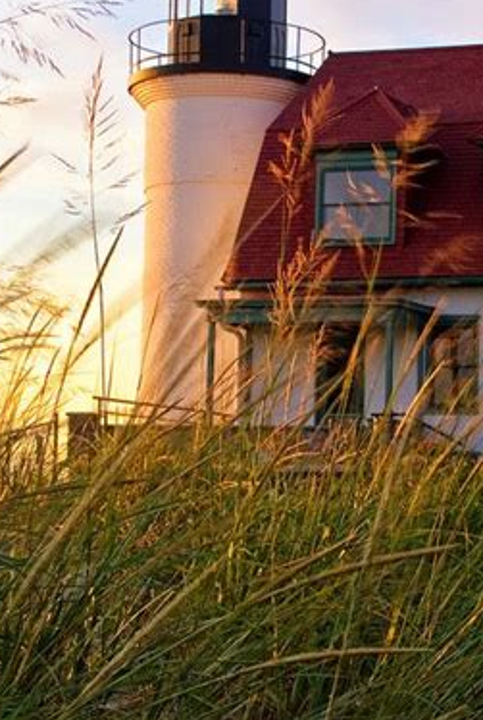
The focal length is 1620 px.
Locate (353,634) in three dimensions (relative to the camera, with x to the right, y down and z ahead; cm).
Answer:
(20, 49, 292)

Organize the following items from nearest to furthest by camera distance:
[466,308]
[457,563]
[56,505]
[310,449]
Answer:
[56,505], [457,563], [310,449], [466,308]

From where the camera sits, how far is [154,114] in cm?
2702

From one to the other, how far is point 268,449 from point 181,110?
75.8 feet

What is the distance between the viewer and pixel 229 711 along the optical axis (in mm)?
2351

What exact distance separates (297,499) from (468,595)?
569 millimetres

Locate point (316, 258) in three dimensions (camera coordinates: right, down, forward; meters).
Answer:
(0.20, -0.27, 4.39)

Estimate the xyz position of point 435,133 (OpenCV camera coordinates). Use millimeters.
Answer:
(2907, -3383, 24153)

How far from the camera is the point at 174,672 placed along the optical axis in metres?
2.28

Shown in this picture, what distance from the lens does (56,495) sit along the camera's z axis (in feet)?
9.68

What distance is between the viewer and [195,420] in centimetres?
363

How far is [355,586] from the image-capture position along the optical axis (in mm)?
2694

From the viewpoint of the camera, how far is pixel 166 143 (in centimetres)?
2669

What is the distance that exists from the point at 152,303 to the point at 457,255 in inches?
43.7

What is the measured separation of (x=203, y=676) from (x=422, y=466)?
71.0 inches

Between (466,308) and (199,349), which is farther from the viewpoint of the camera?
(466,308)

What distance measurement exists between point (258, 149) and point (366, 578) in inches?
932

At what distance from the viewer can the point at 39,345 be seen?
3.11 metres

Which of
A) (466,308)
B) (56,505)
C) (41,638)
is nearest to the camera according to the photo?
(41,638)

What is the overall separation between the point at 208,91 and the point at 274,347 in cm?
2303

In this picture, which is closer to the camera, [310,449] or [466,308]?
[310,449]

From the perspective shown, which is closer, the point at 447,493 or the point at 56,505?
the point at 56,505

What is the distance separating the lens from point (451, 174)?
78.6ft
